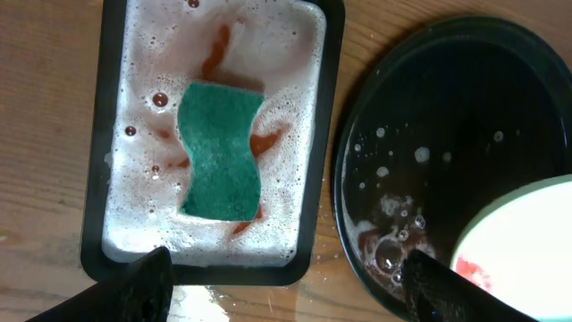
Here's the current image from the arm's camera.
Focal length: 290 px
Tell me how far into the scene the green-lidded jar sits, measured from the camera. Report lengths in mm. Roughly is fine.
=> Not in this picture.
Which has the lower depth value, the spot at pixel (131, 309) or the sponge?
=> spot at pixel (131, 309)
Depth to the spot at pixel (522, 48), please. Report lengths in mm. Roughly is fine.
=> 336
